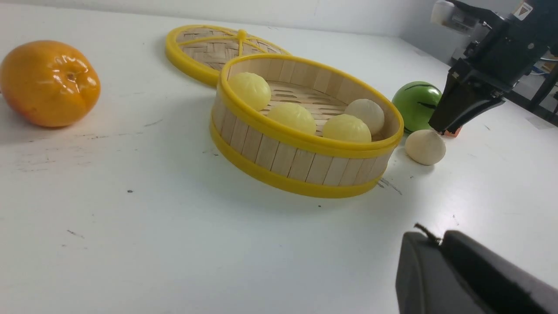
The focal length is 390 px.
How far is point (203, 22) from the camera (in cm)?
77.2
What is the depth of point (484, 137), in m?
0.671
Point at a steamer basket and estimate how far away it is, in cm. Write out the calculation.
Location: (314, 166)
Edge pixels: (216, 98), (390, 156)
Size in the image = √((390 − 216)² + (156 − 98)²) = 183 px
True size ≈ 19.8 cm
Distance = focal length × true size ÷ size in the image = 390 × 19.8 ÷ 183 = 42.2 cm
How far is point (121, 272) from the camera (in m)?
0.275
